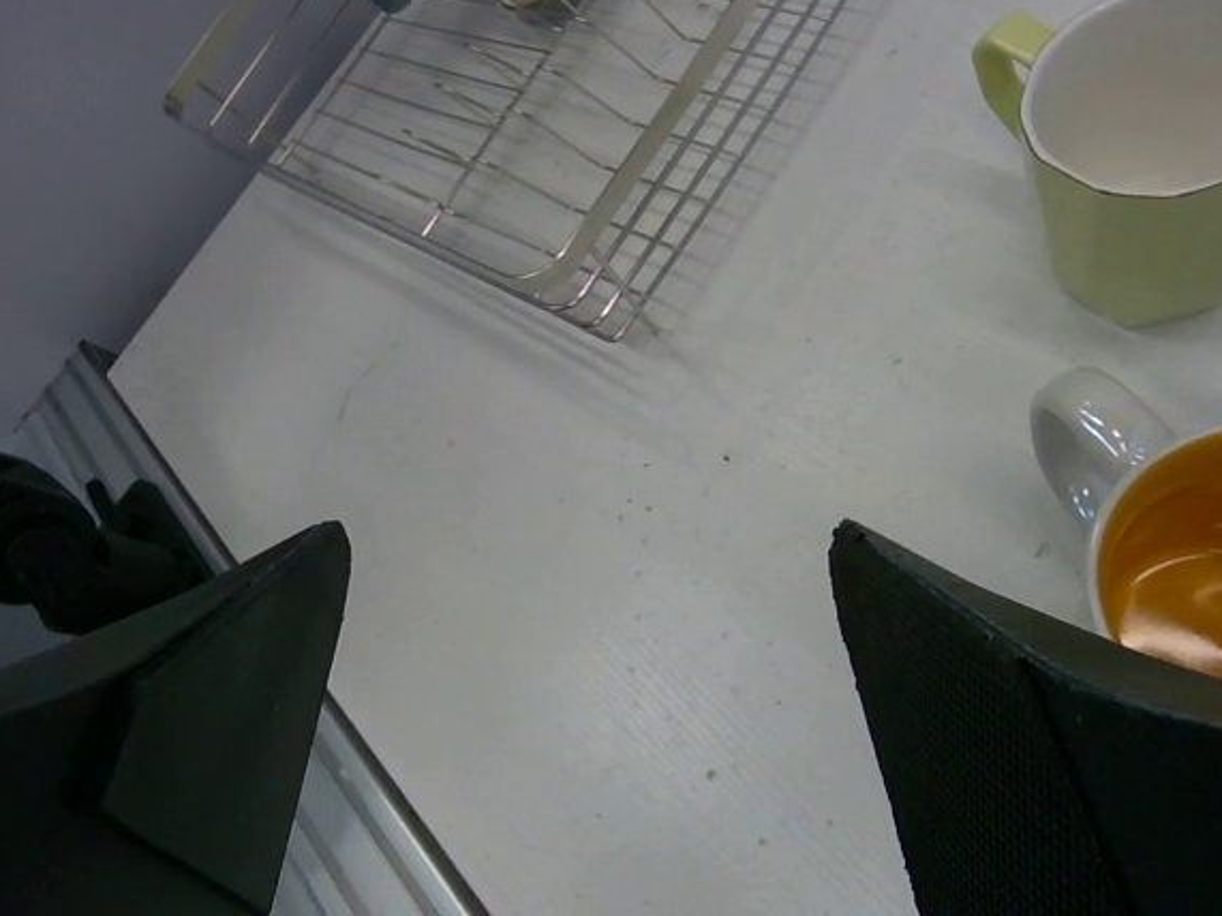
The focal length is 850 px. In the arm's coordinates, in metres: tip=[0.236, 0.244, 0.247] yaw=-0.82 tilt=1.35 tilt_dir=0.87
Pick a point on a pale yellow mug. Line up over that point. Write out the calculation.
Pale yellow mug: at (1135, 112)
Spot straight below the gripper: (863, 684)
Gap right in the picture ≈ 0.135 m
Gap up in the picture ≈ 0.175 m
Picture right, in the arm's axes = (cos(yaw), sin(yaw)) = (cos(-0.82), sin(-0.82)) = (0.682, -0.731)
Picture up, in the arm's axes = (-sin(yaw), cos(yaw)) = (0.731, 0.682)
Move = gap right × picture right + gap up × picture up = 0.135 × (0.682, -0.731) + 0.175 × (0.731, 0.682) = (0.220, 0.021) m
Goal = tip + move = (0.236, 0.244) + (0.220, 0.021) = (0.456, 0.265) m
Distance to move = √(0.220² + 0.021²) = 0.221 m
Already lined up (within 0.02 m)? 0.221 ≥ 0.02, so no
